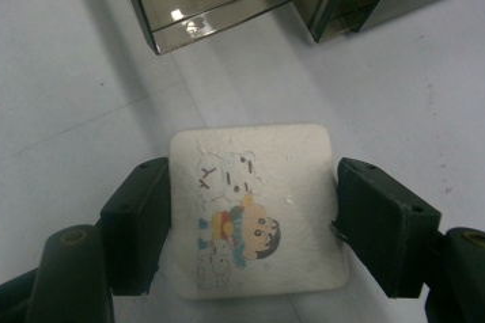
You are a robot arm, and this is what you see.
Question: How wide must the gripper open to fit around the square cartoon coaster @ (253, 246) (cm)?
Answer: roughly 5.0 cm

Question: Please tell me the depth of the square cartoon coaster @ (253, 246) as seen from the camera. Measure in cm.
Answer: roughly 8.5 cm

